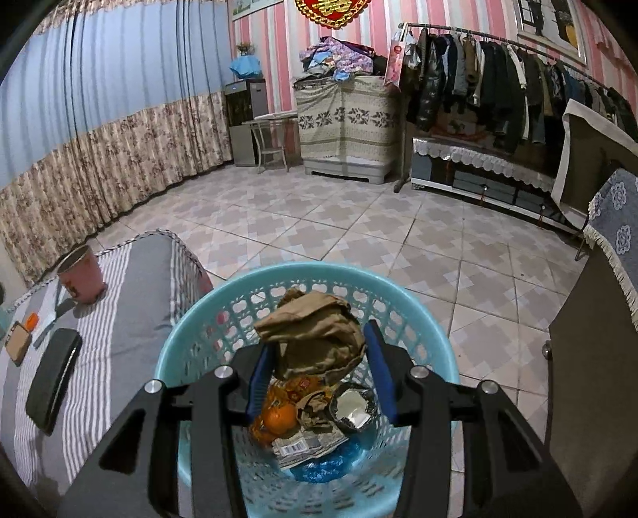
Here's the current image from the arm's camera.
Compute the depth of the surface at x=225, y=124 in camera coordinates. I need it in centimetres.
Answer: 241.7 centimetres from the camera.
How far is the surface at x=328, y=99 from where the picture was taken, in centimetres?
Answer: Depth: 156.6 centimetres.
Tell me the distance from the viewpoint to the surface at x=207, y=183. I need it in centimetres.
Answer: I'd say 221.6 centimetres.
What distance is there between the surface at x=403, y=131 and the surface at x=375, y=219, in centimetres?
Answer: They're about 93.6 centimetres apart.
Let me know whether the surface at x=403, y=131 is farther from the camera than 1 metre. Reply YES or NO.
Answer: YES
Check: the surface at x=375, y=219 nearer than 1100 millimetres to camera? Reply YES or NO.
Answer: NO
